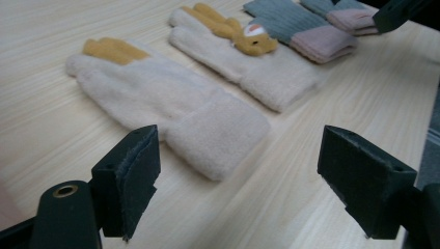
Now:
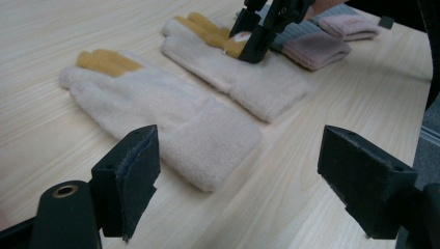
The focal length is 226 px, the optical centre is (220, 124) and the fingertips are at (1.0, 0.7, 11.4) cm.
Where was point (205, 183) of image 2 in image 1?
[214, 171]
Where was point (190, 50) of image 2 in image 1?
[198, 40]
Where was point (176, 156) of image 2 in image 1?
[185, 144]
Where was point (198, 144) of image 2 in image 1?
[207, 133]
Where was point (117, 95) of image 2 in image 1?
[125, 83]
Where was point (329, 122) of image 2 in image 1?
[336, 117]
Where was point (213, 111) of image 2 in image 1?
[221, 101]
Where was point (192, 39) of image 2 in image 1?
[200, 30]
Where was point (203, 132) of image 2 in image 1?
[211, 122]
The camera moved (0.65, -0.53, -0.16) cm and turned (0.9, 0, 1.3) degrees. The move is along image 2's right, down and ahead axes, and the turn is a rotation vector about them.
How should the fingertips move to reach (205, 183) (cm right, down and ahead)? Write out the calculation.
Same point in image 1: (214, 171)
Lens distortion: small
Without the rotation = (214, 171) rotated by (-0.9, 0, -1.3) degrees = (215, 175)
Disparity in x = 215 - 205 = 10 px
Pixels from centre = 215 - 220 = -5 px
Depth = (focal length * move right - pixels from centre * move ahead) / disparity = (226 * 0.65 - (-5) * (-0.16)) / 10 = (146.9 - 0.8) / 10 = 146.1 / 10 = 14.6 cm
Right of the camera = (x - centre x) * depth / focal length = (205 - 220) * 14.6 / 226 = -1.0 cm
Down from the camera = (y - centre y) * depth / focal length = (183 - 124) * 14.6 / 226 = 3.8 cm
From the fingertips = (right, down, depth) - fingertips = (-1.0, 3.8, 14.6) - (1.0, 0.7, 11.4) = (-2.0, 3.1, 3.2) cm
If I closed now, would that point be between the fingertips? no
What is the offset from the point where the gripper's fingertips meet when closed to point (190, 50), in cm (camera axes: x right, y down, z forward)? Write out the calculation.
Same point in image 1: (198, 40)
Lens distortion: small
Without the rotation = (198, 40) rotated by (-0.9, 0, -1.3) degrees = (196, 45)
Disparity in x = 196 - 190 = 6 px, too small to triangulate
Depth ≈ 26.3 cm
Right of the camera = (x - centre x) * depth / focal length = (190 - 220) * 26.3 / 226 = -3.5 cm
Down from the camera = (y - centre y) * depth / focal length = (50 - 124) * 26.3 / 226 = -8.6 cm
From the fingertips = (right, down, depth) - fingertips = (-3.5, -8.6, 26.3) - (1.0, 0.7, 11.4) = (-4.5, -9.3, 14.9) cm
If I closed now, would that point be between the fingertips? no
